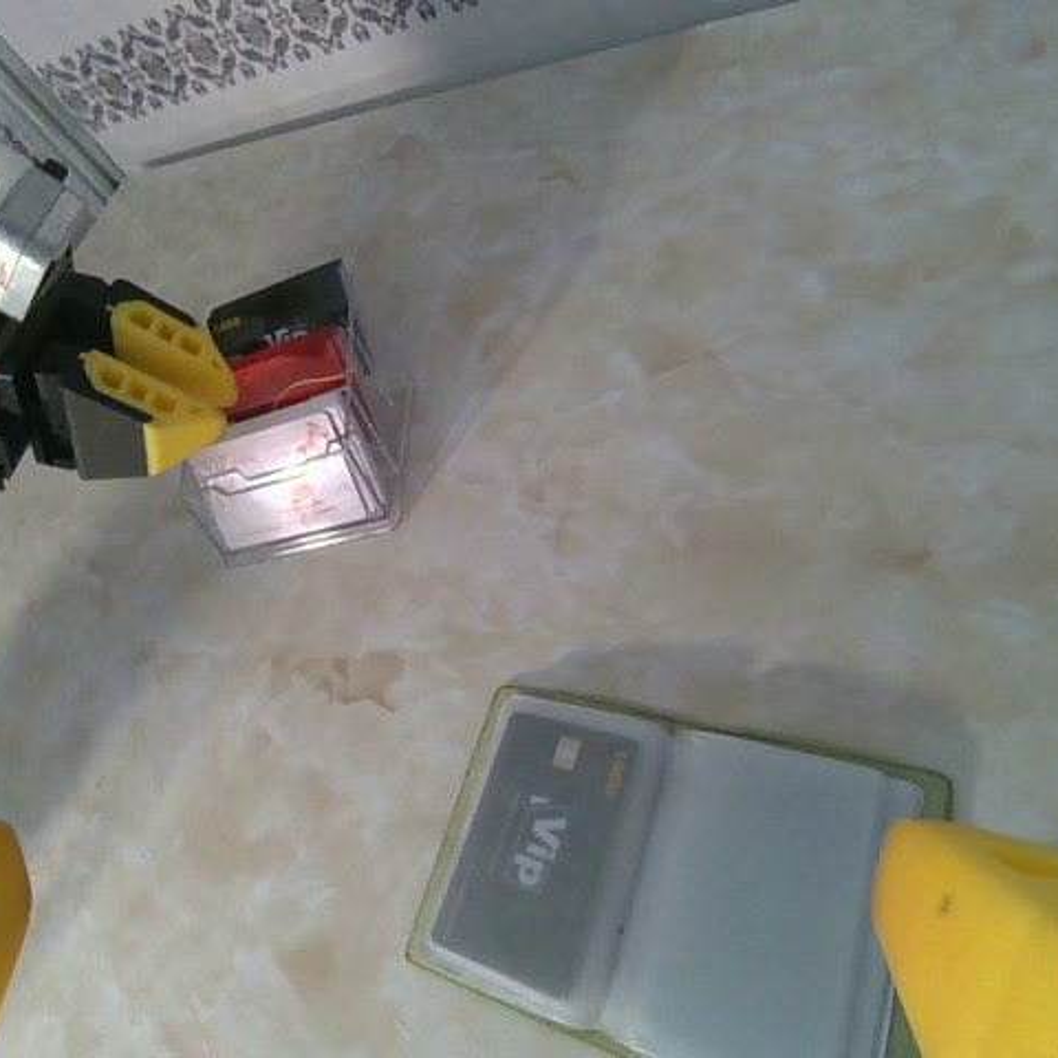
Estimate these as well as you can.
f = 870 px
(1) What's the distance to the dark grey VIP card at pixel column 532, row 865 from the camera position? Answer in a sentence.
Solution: The dark grey VIP card at pixel column 532, row 865 sits 29 cm from the camera.
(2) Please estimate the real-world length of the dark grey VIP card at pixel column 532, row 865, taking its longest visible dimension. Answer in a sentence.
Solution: Physically, the dark grey VIP card at pixel column 532, row 865 is about 8 cm in length.
